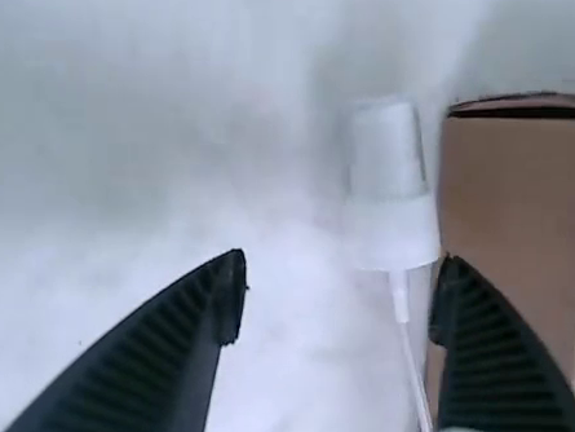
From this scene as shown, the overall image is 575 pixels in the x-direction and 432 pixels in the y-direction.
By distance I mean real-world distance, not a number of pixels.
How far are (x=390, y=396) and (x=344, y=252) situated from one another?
49 mm

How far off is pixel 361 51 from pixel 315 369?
92mm

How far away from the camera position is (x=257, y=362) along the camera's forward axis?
6.43 inches

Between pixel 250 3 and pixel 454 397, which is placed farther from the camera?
pixel 250 3

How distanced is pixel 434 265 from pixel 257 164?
6.7cm

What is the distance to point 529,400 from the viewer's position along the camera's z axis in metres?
0.091

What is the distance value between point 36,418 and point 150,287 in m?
0.065

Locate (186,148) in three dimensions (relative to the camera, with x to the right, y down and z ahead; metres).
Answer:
(-0.026, -0.017, 0.147)

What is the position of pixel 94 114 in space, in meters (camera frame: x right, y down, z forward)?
(-0.046, -0.024, 0.138)

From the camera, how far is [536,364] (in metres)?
0.099

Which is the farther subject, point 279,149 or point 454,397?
point 279,149

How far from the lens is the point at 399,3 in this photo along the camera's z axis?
0.165 meters

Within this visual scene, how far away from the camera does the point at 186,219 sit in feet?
0.494

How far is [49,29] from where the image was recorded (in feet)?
0.430

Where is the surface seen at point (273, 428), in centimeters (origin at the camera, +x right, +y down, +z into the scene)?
(-0.4, 6.0, 16.7)

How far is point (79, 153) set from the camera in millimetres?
138

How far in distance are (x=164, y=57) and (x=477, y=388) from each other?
0.332 feet

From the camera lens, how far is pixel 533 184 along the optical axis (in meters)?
0.149

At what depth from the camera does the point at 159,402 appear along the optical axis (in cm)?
9.2

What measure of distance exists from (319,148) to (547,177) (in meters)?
0.059
